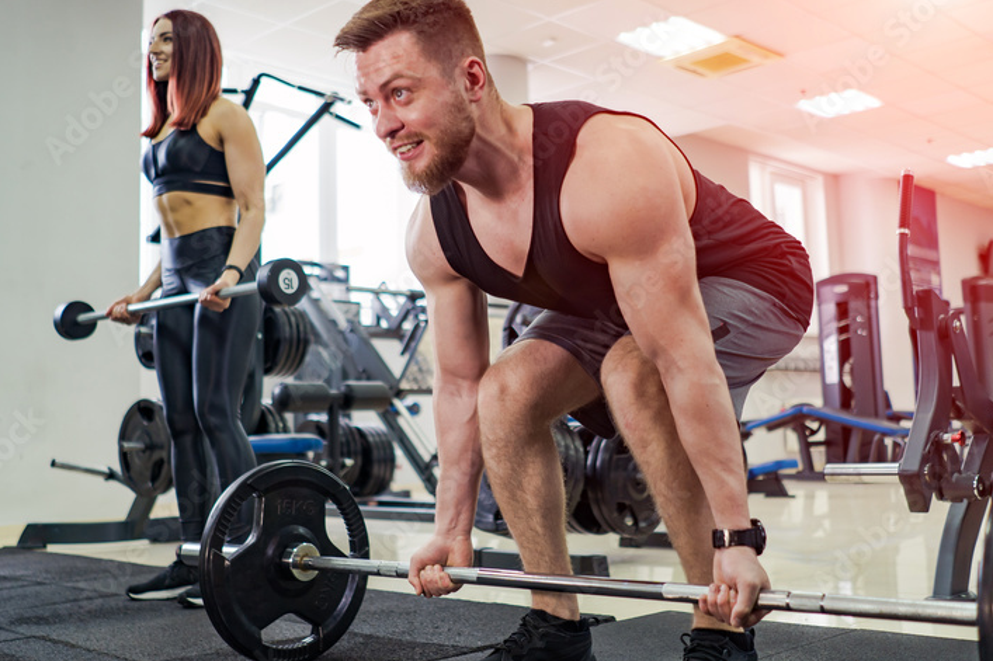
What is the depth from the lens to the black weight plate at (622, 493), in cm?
255.3
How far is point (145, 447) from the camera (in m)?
3.262
